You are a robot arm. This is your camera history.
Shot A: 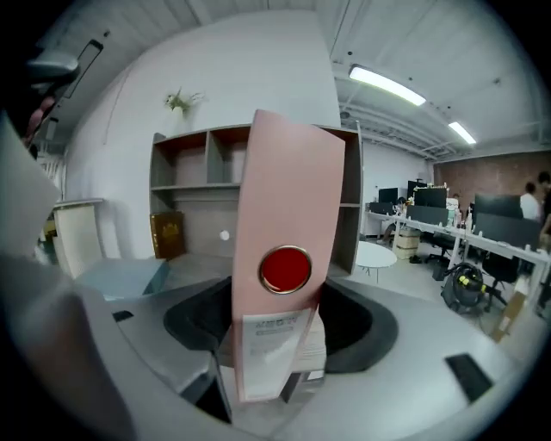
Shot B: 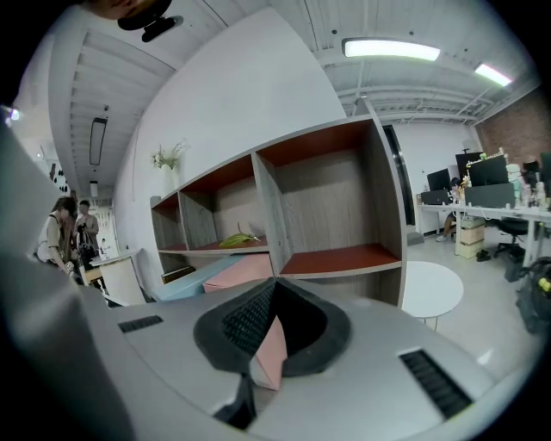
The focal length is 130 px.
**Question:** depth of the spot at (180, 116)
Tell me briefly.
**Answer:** It's about 55.3 centimetres away.

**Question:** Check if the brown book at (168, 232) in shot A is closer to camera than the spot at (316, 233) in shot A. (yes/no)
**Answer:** No

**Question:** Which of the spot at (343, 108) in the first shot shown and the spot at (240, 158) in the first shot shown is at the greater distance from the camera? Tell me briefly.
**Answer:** Farther: the spot at (343, 108) in the first shot shown

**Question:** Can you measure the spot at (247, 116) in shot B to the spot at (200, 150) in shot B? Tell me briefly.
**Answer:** ~26.0 centimetres

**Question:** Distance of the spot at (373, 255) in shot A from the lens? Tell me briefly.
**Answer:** Roughly 68.5 centimetres.

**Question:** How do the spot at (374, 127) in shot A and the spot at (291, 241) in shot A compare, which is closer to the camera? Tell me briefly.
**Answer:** Should be the spot at (291, 241) in shot A.

